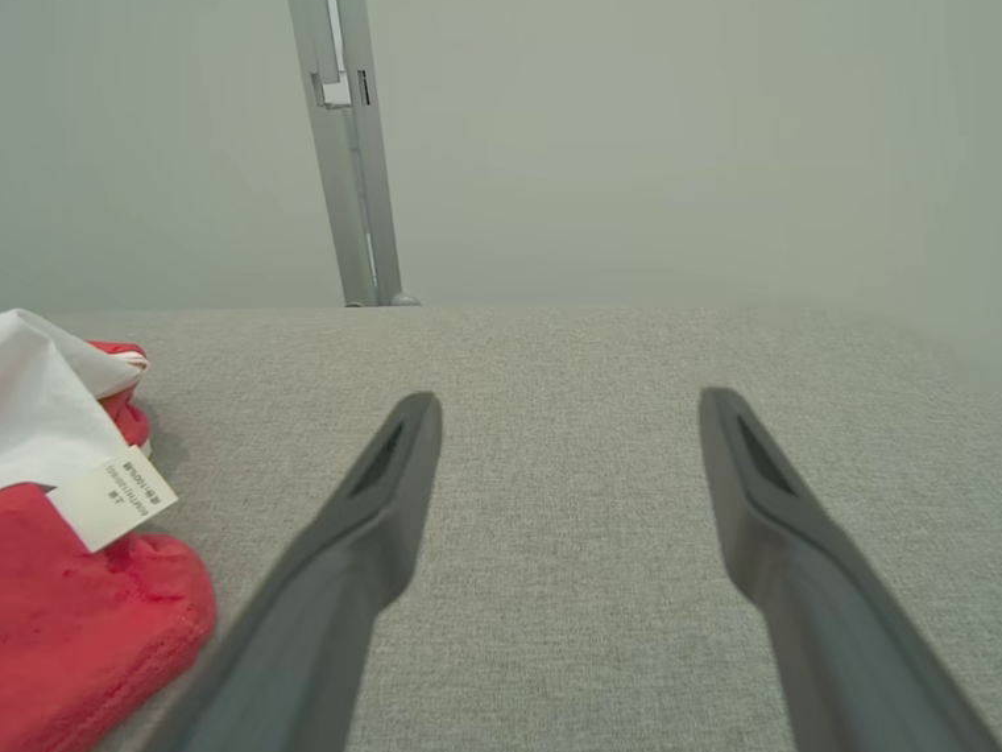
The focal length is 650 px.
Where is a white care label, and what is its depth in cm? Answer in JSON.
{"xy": [110, 500], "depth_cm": 22.4}
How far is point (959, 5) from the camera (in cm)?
66.4
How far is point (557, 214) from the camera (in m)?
0.780
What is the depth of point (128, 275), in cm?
79.9
